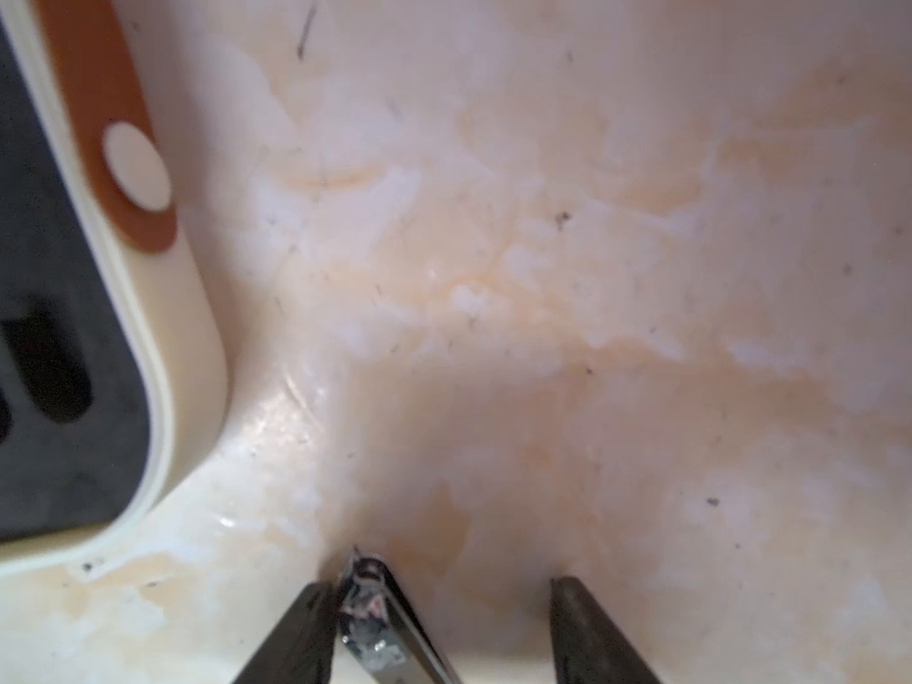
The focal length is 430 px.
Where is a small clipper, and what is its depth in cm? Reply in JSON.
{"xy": [387, 643], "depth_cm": 9.4}
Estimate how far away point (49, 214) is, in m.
0.067
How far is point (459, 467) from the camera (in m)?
0.093
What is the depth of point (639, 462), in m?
0.093
